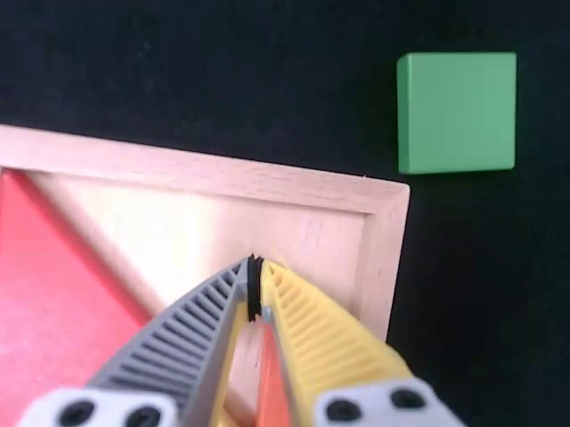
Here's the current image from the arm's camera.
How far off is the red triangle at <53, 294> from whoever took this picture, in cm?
about 12.4 cm

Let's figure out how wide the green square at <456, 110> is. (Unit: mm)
about 36 mm

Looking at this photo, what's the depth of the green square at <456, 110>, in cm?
about 12.4 cm

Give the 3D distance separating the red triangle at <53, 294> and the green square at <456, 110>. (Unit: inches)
about 5.3 in

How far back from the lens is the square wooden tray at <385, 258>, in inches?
about 5.3 in

